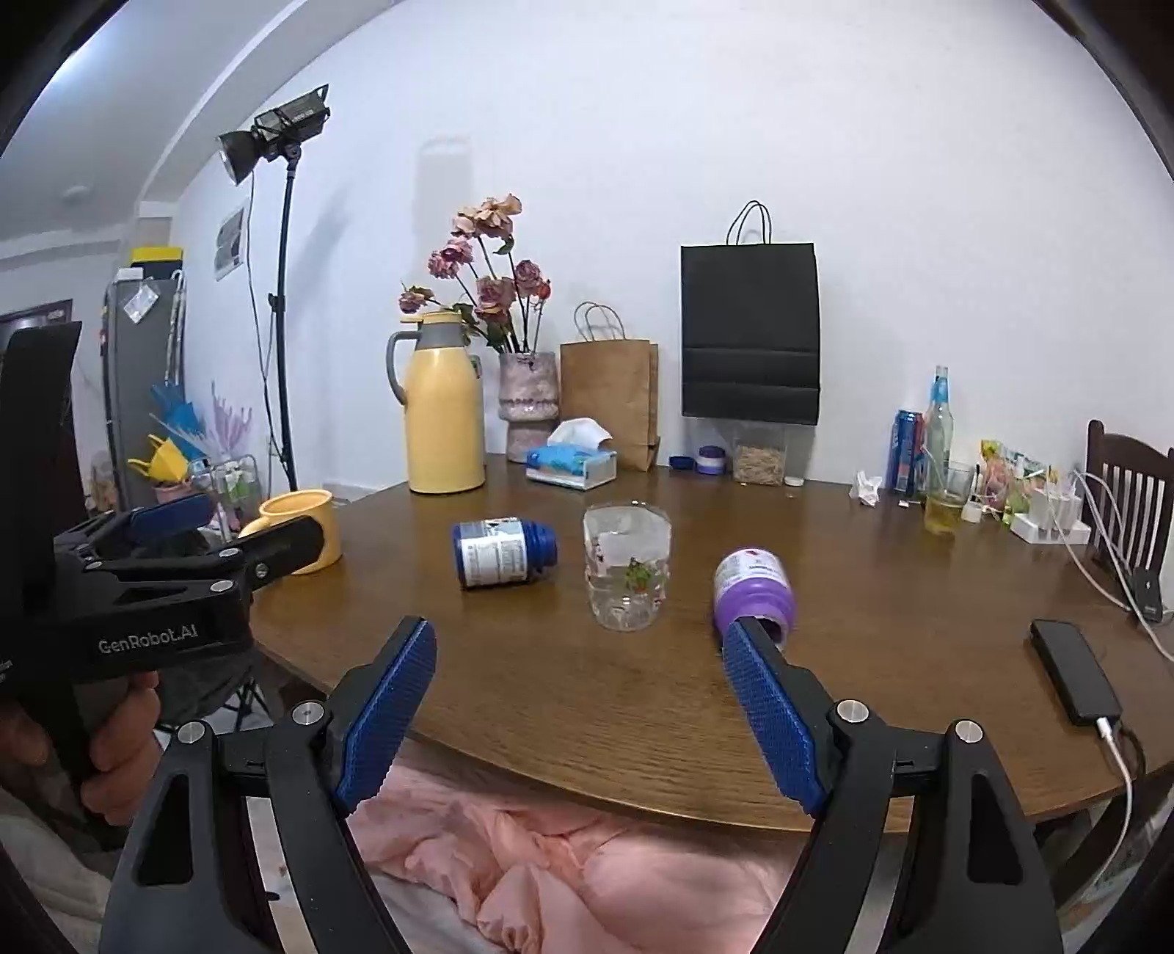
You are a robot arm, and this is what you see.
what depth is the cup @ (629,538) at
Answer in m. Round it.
0.33 m.
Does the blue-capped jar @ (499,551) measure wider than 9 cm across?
No.
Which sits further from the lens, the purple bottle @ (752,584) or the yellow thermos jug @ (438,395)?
The yellow thermos jug.
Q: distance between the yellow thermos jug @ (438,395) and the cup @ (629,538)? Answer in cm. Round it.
49 cm.
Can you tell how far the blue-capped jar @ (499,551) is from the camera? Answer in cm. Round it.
40 cm.
